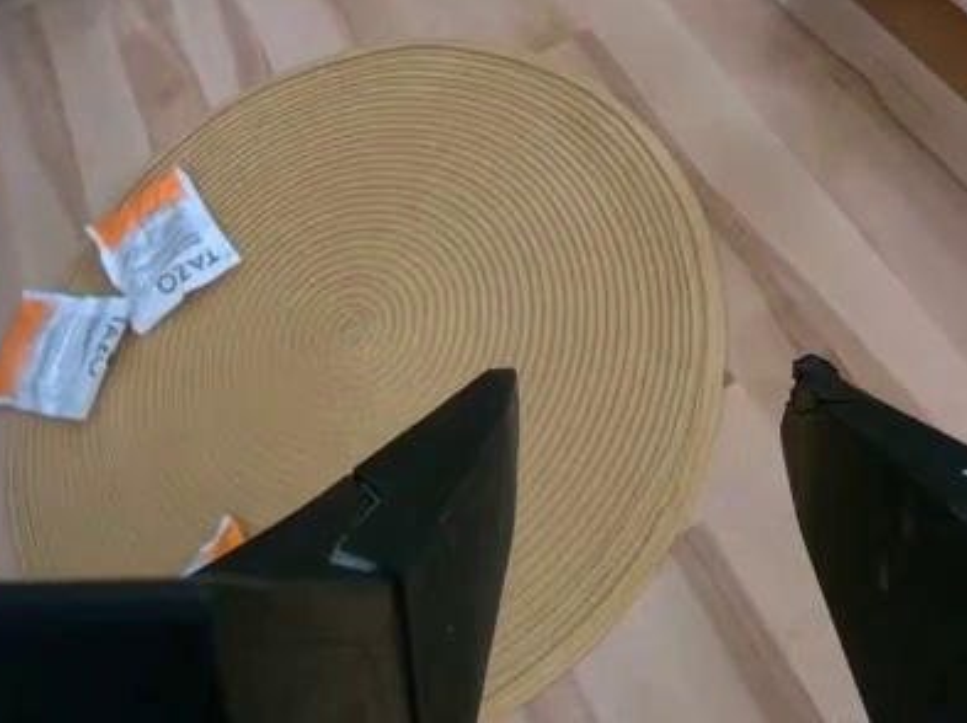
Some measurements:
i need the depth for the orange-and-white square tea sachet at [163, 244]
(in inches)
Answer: 17.1 in.
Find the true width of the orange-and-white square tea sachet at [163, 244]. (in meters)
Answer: 0.063 m.
